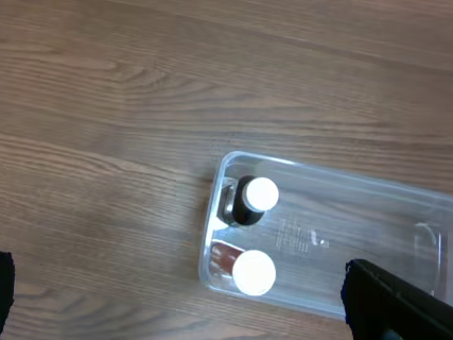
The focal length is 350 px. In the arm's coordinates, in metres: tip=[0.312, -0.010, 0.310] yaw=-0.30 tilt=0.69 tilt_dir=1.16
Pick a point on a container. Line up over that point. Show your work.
Container: at (344, 217)
Going straight down, the gripper lands at: (152, 239)
Gap right in the picture ≈ 0.236 m
Gap up in the picture ≈ 0.028 m
Picture right, in the arm's axes = (cos(yaw), sin(yaw)) = (cos(-0.30), sin(-0.30)) = (0.955, -0.296)
Picture up, in the arm's axes = (-sin(yaw), cos(yaw)) = (0.296, 0.955)
Move = gap right * picture right + gap up * picture up = 0.236 * (0.955, -0.296) + 0.028 * (0.296, 0.955) = (0.234, -0.043) m
Target = tip + move = (0.312, -0.010) + (0.234, -0.043) = (0.546, -0.053) m
Distance to move = sqrt(0.234^2 + (-0.043)^2) = 0.238 m
Lined up before moving (within 0.02 m)? 0.238 >= 0.02, so no
